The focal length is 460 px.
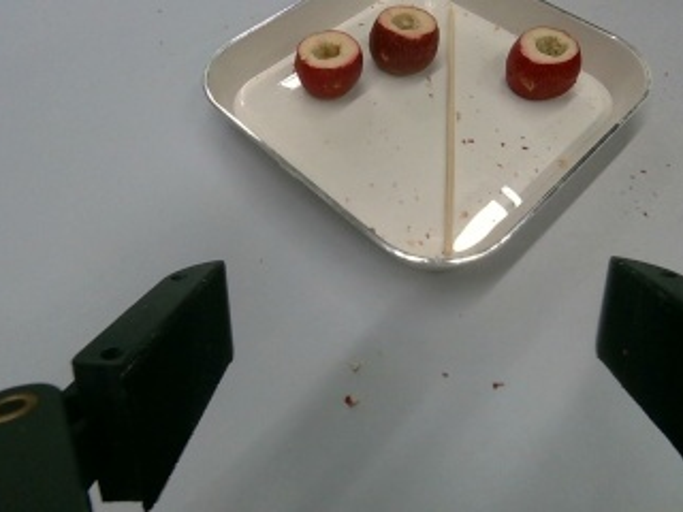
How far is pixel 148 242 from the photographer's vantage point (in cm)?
18.1

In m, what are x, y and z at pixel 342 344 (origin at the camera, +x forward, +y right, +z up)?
(0.155, 0.001, -0.030)

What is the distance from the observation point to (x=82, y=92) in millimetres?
226

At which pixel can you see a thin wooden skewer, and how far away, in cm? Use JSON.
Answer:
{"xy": [451, 129], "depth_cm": 19.6}

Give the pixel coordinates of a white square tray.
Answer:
(265, 139)

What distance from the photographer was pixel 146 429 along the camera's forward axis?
2.71 inches

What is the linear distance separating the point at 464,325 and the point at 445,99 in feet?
0.352

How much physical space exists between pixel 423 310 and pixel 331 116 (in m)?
0.098

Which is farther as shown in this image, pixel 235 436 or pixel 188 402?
pixel 235 436

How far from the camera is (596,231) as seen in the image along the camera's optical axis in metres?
0.171

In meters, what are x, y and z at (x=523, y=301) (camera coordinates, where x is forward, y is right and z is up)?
(0.159, 0.064, -0.016)

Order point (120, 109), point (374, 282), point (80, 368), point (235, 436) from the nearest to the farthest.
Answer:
point (80, 368) → point (235, 436) → point (374, 282) → point (120, 109)

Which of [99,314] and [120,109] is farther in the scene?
[120,109]

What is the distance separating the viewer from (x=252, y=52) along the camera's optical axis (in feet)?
0.709

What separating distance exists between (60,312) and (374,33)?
0.169 metres

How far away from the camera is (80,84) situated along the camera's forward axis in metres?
0.230

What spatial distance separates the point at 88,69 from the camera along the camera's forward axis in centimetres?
23.5

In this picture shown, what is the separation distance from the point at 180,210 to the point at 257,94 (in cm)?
6.7

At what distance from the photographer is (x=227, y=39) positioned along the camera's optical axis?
241 mm
